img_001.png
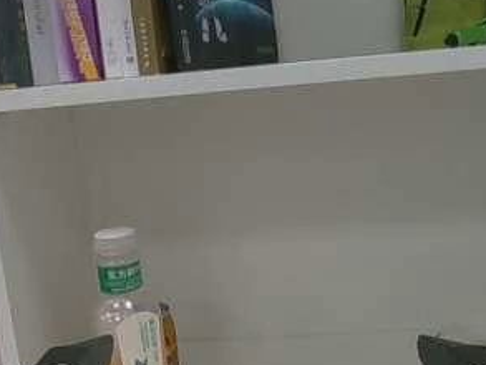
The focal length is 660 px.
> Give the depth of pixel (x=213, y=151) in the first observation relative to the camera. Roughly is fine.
802 millimeters
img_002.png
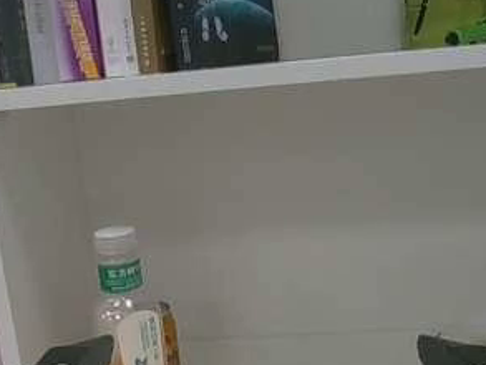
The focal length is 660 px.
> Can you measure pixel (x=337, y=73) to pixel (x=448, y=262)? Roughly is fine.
414 millimeters
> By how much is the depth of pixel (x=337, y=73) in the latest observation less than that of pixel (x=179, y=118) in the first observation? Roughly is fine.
322 millimeters
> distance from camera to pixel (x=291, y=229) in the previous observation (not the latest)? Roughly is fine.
811 millimeters
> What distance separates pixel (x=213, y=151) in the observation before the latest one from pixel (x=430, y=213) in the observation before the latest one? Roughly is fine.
274 millimeters
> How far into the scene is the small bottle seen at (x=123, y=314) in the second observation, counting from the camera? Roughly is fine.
615 millimeters
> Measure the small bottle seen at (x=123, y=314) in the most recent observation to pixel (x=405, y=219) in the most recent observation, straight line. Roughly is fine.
368 millimeters
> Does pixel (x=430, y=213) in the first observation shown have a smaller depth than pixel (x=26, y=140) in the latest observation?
no
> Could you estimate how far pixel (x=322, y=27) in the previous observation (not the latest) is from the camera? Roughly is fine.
760 millimeters
